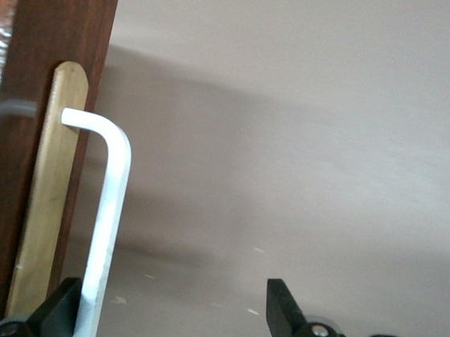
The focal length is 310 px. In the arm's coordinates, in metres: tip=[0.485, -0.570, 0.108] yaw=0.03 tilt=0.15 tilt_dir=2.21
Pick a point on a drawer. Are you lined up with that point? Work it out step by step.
Drawer: pixel (40, 141)
Spot straight below the gripper: (195, 250)
Offset right in the picture ≈ -0.053 m
Offset up in the picture ≈ 0.078 m
Picture right, in the arm's axes = (cos(yaw), sin(yaw)) = (cos(0.03), sin(0.03)) = (1.000, 0.030)
Picture up, in the arm's axes = (-sin(yaw), cos(yaw)) = (-0.030, 1.000)
Move = offset right × picture right + offset up × picture up = -0.053 × (1.000, 0.030) + 0.078 × (-0.030, 1.000) = (-0.055, 0.076) m
Goal = tip + move = (0.485, -0.570) + (-0.055, 0.076) = (0.430, -0.494) m
Distance to move = √((-0.055)² + 0.076²) = 0.094 m
Lined up (within 0.02 m)? 0.094 ≥ 0.02, so no
